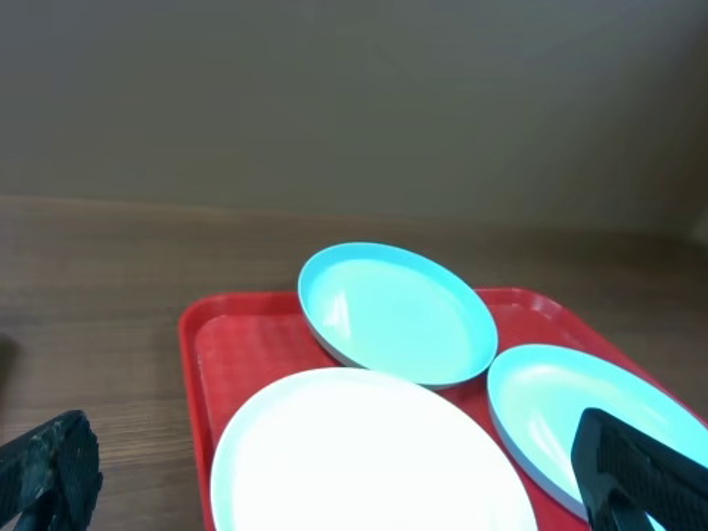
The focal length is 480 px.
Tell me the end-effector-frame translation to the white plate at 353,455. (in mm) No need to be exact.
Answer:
Looks like 12 millimetres to the right, 175 millimetres down and 155 millimetres forward.
